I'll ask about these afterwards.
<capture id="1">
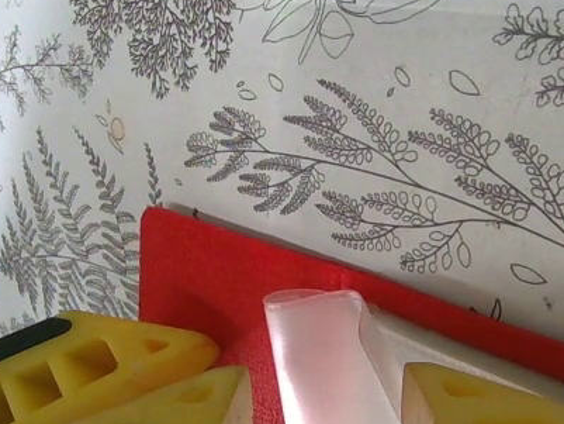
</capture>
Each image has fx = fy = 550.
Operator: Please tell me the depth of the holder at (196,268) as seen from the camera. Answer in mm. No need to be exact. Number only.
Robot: 162
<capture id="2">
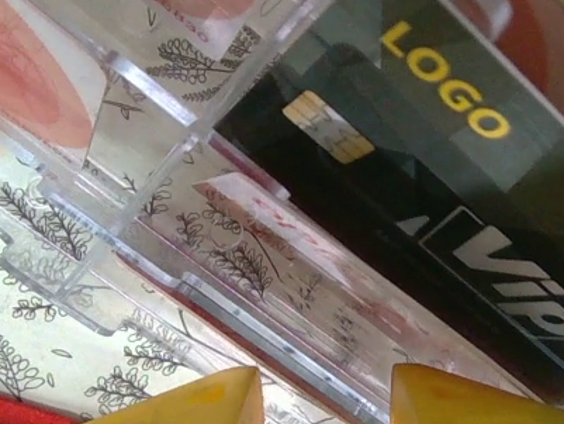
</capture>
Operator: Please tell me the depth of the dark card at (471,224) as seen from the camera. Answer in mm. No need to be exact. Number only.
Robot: 68
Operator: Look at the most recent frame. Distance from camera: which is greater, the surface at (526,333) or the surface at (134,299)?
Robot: surface at (134,299)
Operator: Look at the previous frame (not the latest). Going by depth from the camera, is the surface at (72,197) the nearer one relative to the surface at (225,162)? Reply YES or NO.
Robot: NO
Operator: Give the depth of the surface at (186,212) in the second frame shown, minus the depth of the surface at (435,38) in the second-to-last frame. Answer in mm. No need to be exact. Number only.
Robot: 39
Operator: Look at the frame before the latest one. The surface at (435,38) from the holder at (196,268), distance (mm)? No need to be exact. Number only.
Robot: 95
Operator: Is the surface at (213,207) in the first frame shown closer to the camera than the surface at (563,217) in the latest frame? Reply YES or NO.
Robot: NO
